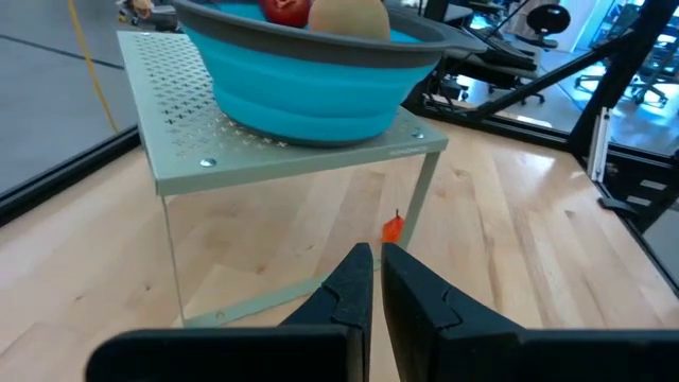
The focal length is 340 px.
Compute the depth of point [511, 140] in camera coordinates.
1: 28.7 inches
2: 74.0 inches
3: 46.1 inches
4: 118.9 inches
1
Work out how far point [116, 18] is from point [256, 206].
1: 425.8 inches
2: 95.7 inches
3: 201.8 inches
3
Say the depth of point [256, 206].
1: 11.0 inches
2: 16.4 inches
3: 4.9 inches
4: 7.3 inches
2
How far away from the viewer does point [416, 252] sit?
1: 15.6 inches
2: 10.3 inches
1
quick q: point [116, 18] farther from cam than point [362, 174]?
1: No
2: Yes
2
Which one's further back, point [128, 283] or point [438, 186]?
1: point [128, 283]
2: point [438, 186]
2
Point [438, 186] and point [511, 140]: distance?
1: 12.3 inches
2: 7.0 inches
1
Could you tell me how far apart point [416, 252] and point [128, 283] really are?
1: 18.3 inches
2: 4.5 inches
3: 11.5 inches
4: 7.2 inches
3
